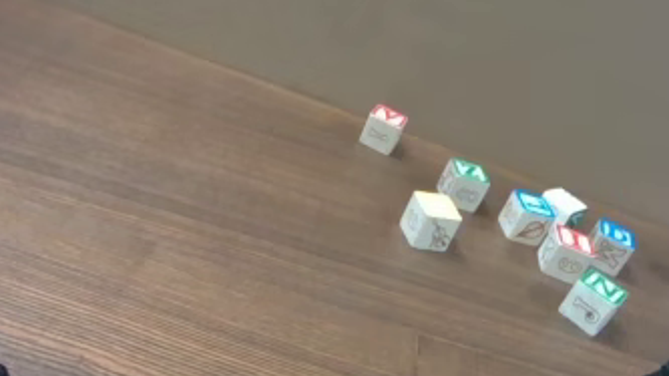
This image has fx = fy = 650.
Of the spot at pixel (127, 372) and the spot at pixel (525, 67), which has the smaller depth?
The spot at pixel (127, 372)

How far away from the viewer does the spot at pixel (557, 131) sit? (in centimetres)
About 62.3 cm

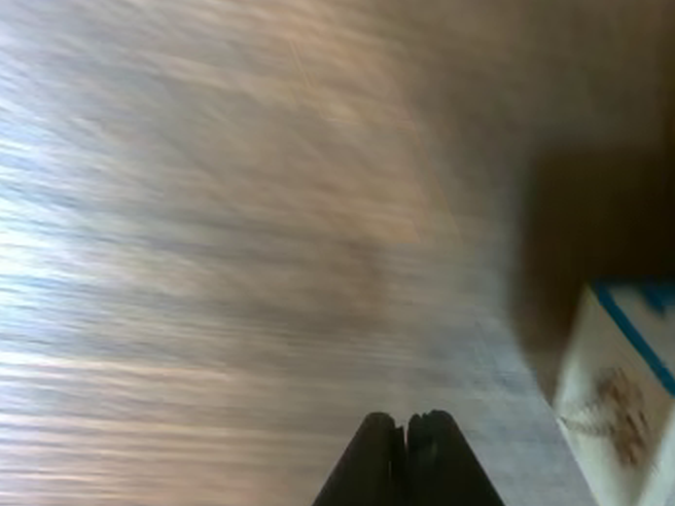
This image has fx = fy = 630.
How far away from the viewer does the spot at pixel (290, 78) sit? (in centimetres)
About 8.5 cm

